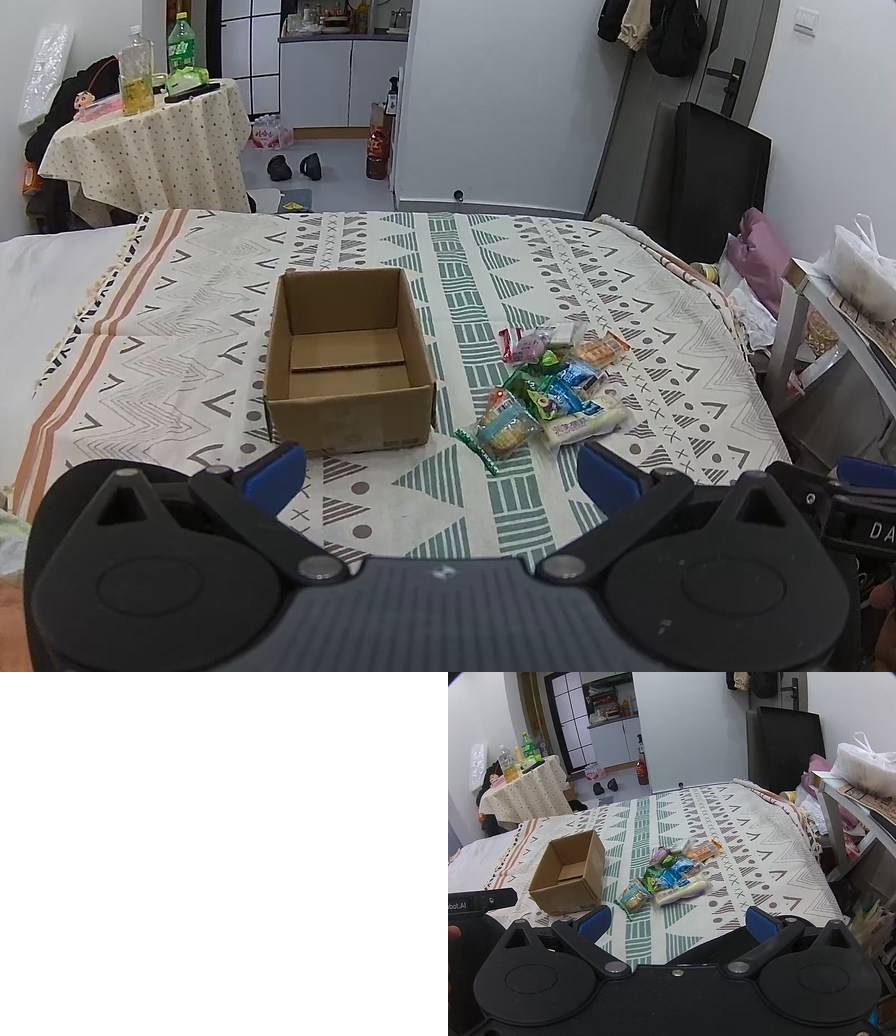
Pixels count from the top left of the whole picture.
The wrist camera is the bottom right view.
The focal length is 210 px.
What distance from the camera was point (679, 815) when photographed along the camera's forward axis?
2.376ft

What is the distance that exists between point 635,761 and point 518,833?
7.462 feet

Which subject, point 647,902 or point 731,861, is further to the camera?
point 731,861

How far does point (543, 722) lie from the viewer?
2355mm

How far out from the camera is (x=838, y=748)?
0.991ft

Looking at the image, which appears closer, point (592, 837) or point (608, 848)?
point (592, 837)

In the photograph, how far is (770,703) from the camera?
1.063m

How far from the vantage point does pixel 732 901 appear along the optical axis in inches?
16.55

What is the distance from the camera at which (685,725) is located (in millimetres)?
1476

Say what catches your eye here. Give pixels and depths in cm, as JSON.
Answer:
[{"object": "green seal", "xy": [633, 897], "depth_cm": 43.6}, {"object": "orange packet", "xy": [703, 849], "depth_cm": 53.7}, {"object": "long white packet", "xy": [682, 893], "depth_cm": 43.5}]

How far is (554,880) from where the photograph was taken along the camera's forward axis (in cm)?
51.5

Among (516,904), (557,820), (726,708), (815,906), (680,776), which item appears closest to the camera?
(815,906)

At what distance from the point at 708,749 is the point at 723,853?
141.9cm

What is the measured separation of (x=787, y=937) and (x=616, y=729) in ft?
9.945

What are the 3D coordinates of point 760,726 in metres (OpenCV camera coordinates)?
(0.363, -0.565, 0.731)

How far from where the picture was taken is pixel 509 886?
0.571 m

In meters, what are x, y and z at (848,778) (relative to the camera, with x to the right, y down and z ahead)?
(0.372, -0.169, 0.316)

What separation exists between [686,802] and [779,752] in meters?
0.464
